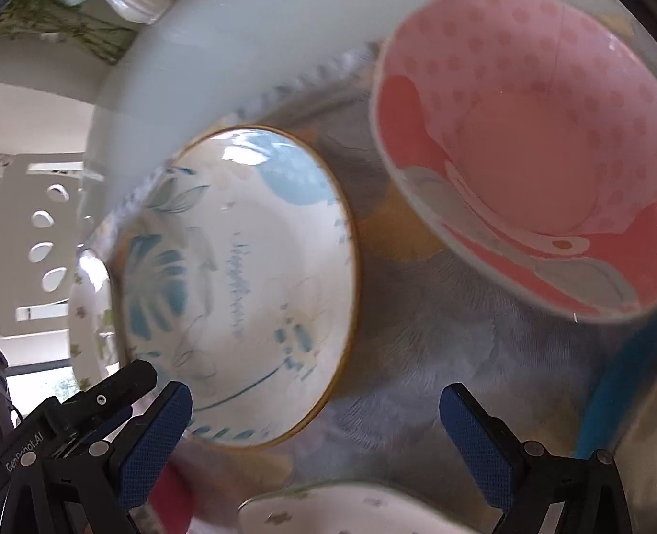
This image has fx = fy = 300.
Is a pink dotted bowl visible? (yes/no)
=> yes
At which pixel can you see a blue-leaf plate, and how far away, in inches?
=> (238, 287), 8.4 in
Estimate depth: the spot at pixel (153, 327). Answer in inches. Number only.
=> 9.6
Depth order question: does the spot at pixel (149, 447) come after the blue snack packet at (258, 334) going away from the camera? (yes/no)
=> not visible
